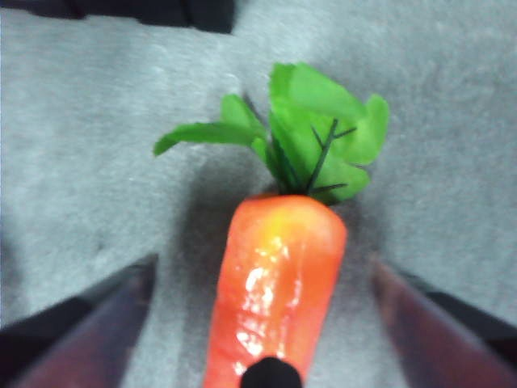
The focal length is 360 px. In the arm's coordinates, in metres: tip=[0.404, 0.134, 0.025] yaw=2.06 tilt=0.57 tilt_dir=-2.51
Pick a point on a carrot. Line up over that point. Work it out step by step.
Carrot: at (286, 242)
Going straight down, the gripper lands at: (264, 263)
Error right in the picture: about 0.009 m
Error up in the picture: about 0.006 m
Picture right, in the arm's axes = (cos(yaw), sin(yaw)) = (cos(2.06), sin(2.06)) = (-0.470, 0.883)
Picture up, in the arm's axes = (-sin(yaw), cos(yaw)) = (-0.883, -0.470)
Move = error right * picture right + error up * picture up = 0.009 * (-0.470, 0.883) + 0.006 * (-0.883, -0.470) = (-0.010, 0.005) m
New position = tip + move = (0.404, 0.134) + (-0.010, 0.005) = (0.394, 0.139) m
Length of the move = sqrt((-0.010)^2 + 0.005^2) = 0.011 m
Already lined up (within 0.02 m)? 0.011 < 0.02, so yes
